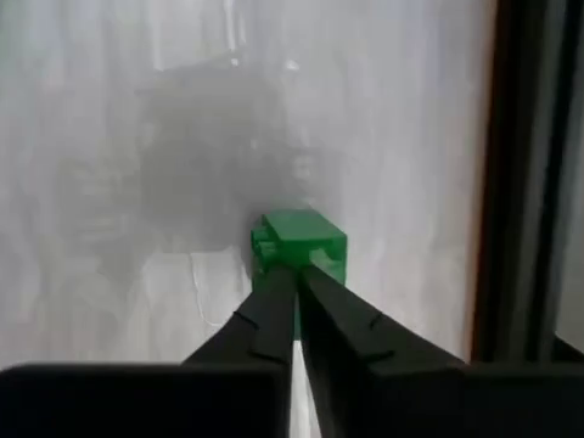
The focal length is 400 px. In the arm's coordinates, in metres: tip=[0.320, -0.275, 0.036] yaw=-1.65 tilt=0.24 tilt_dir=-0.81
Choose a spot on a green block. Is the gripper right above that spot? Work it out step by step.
Green block: pixel (297, 241)
Spot straight below the gripper: (263, 251)
Gap right in the image ≈ 0.002 m
Gap up in the image ≈ 0.013 m
Image right, in the arm's axes = (cos(yaw), sin(yaw)) = (cos(-1.65), sin(-1.65)) = (-0.079, -0.997)
Image up, in the arm's axes = (-sin(yaw), cos(yaw)) = (0.997, -0.079)
Move = gap right × image right + gap up × image up = 0.002 × (-0.079, -0.997) + 0.013 × (0.997, -0.079) = (0.013, -0.003) m
Goal = tip + move = (0.320, -0.275) + (0.013, -0.003) = (0.333, -0.278) m
Distance to move = √(0.013² + (-0.003)²) = 0.013 m
Lined up (within 0.02 m)? 0.013 < 0.02, so yes
